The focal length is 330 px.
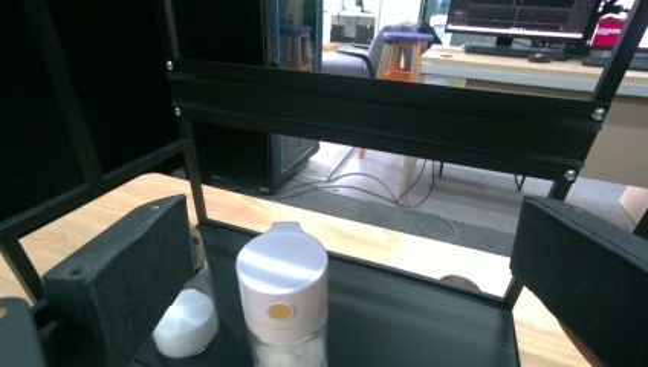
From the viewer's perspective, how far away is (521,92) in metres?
1.341

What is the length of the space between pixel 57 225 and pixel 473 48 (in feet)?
5.675

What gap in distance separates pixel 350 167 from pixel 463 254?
5.649 feet

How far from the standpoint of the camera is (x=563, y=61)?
1.502 metres

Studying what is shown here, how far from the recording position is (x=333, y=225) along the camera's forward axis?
0.483 meters

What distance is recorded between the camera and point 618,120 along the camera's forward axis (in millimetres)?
1275

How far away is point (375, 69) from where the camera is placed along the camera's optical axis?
308.2cm

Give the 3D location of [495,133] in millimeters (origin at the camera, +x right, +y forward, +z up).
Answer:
(140, 268, 40)

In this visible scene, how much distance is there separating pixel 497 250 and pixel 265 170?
1.118 meters

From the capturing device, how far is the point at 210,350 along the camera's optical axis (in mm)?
294

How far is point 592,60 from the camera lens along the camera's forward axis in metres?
1.433

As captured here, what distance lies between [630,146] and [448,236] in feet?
2.562

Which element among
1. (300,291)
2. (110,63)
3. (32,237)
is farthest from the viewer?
(110,63)

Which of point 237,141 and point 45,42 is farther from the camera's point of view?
point 237,141

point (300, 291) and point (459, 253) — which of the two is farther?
point (459, 253)

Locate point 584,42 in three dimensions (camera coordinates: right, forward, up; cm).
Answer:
(121.8, 153.6, 65.7)

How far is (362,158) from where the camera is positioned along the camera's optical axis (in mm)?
2277
